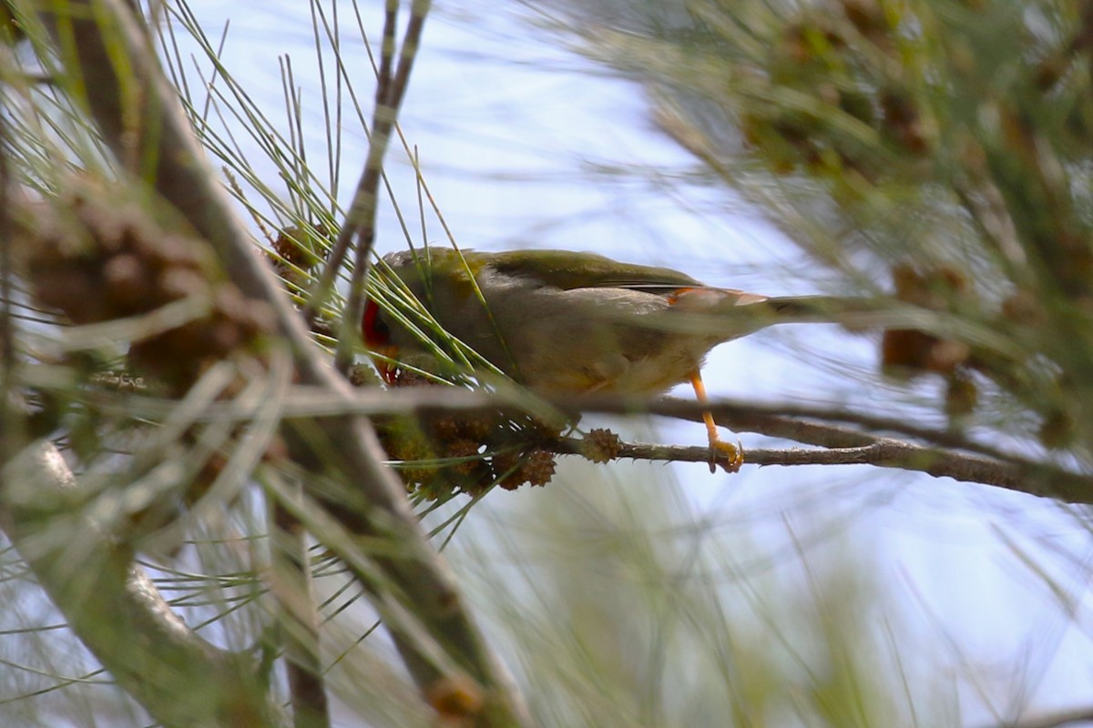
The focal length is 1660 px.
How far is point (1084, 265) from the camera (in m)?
0.210
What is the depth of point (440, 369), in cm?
29.8
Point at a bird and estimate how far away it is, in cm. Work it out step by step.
Pixel: (566, 321)
Edge pixels: (365, 304), (859, 308)
Span in pixels = sqrt((859 - 365)**2 + (308 - 304)**2) = 494 px
Physical span ~ 10.7 cm
Depth = focal length * physical span / span in pixels = 1660 * 10.7 / 494 = 36.0 cm
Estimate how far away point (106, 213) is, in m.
0.200
